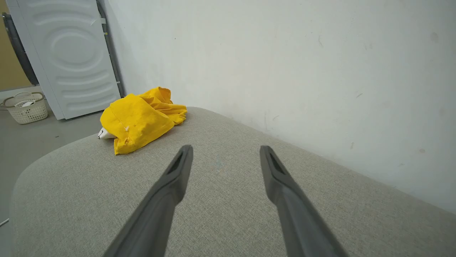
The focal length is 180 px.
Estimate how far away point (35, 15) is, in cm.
101.7
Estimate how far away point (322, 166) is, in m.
0.36
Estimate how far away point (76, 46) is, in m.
1.22
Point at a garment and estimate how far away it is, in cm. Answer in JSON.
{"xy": [139, 119], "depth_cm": 38.4}
